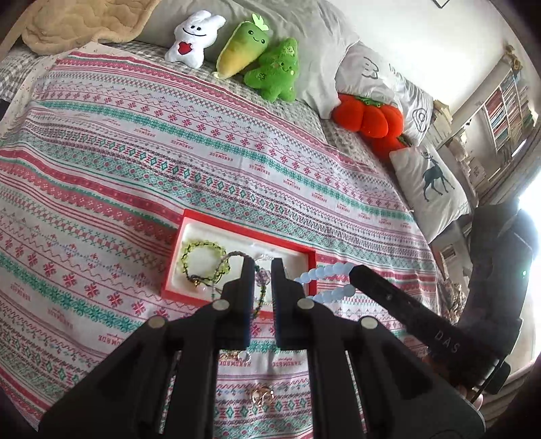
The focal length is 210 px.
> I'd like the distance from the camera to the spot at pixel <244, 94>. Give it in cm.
I'd estimate 47.1 cm.
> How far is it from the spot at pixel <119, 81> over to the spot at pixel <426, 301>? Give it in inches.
34.5 in or so.
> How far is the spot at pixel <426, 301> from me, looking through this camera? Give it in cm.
The depth is 38.3 cm.
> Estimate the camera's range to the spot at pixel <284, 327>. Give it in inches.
I'd say 2.8 in.
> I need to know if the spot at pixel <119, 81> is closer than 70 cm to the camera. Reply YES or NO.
YES
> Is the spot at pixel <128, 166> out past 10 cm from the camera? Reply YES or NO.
YES
